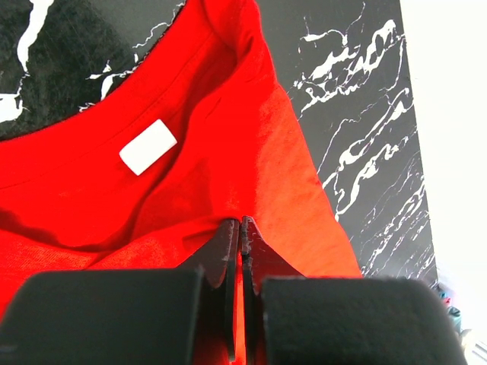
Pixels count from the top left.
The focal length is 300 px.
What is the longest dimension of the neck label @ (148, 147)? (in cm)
2.7 centimetres

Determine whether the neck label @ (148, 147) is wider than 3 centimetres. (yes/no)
No

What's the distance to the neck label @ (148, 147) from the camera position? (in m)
0.145 metres

